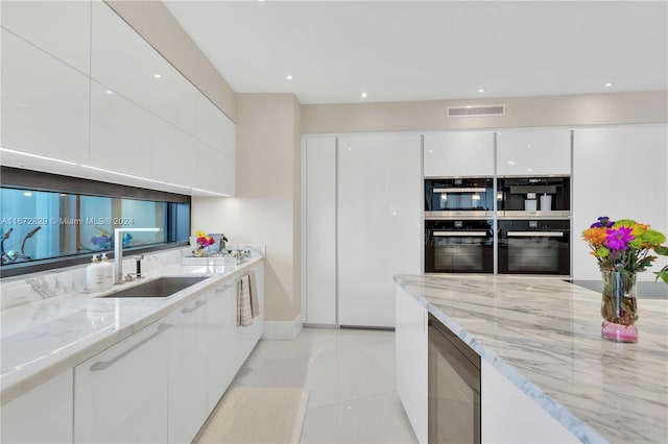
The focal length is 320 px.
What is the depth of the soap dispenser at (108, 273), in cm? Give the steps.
Edges: (105, 253), (110, 287)
Actual size ≈ 19.8 cm
Size in the image = √((110 - 105)² + (287 - 253)²) = 34 px
Depth = focal length · actual size / size in the image = 320 · 19.8 / 34 = 186.4 cm
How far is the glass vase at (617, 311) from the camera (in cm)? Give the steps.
Edges: (619, 270), (619, 342)
Actual size ≈ 23.0 cm
Size in the image = 342 - 270 = 72 px
Depth = focal length · actual size / size in the image = 320 · 23.0 / 72 = 102.2 cm
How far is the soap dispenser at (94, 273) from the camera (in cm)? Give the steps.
Edges: (95, 254), (95, 291)
Actual size ≈ 20.7 cm
Size in the image = 291 - 254 = 37 px
Depth = focal length · actual size / size in the image = 320 · 20.7 / 37 = 179.0 cm
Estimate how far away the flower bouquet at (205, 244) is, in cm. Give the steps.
Edges: (199, 230), (199, 255)
Actual size ≈ 25.0 cm
Size in the image = 255 - 230 = 25 px
Depth = focal length · actual size / size in the image = 320 · 25.0 / 25 = 320.0 cm
